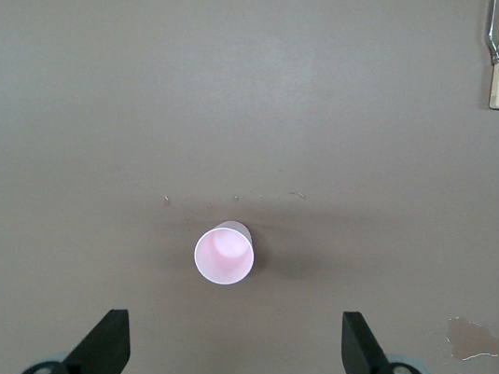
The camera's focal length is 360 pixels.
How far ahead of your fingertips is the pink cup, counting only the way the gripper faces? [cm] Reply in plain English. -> 37.3cm or so.
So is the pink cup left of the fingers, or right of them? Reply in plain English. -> Confirmed: left.
